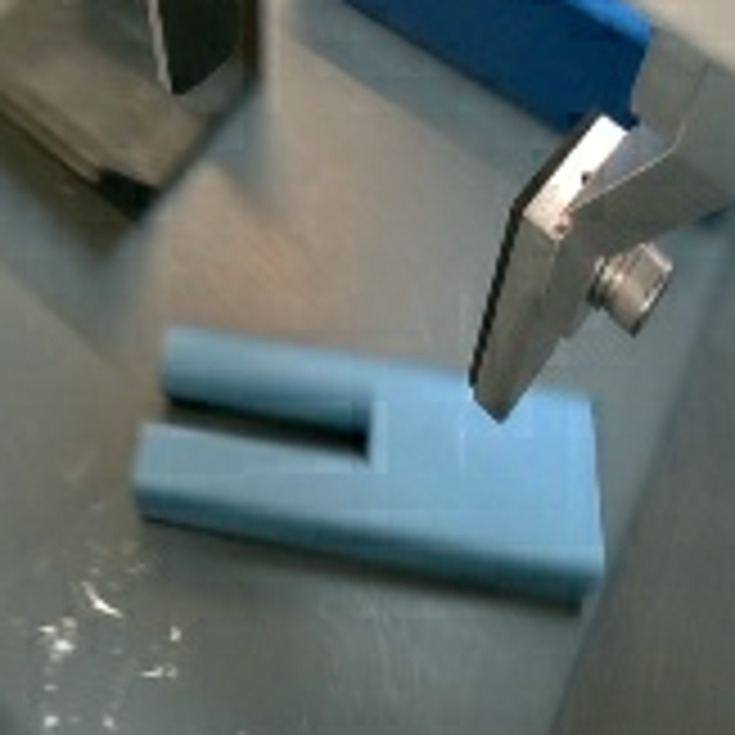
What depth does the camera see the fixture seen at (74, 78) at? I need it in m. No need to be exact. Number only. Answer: 0.31
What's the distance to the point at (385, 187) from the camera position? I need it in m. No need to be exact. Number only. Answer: 0.31
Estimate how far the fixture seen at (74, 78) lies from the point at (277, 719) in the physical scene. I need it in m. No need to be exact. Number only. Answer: 0.23
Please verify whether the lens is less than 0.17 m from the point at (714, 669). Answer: nope
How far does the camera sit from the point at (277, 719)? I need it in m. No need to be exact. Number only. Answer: 0.22
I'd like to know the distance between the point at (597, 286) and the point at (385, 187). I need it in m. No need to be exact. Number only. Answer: 0.20
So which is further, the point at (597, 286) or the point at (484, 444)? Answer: point at (484, 444)
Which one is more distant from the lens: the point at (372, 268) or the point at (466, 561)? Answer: point at (372, 268)
